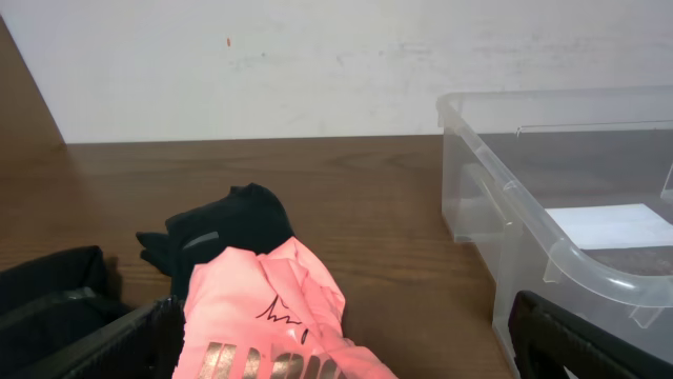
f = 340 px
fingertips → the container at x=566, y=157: 40.9 cm
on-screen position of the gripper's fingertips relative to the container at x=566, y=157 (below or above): below
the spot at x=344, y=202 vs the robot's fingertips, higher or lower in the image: higher
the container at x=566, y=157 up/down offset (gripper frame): down 6.8 cm
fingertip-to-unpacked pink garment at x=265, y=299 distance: 15.2 cm
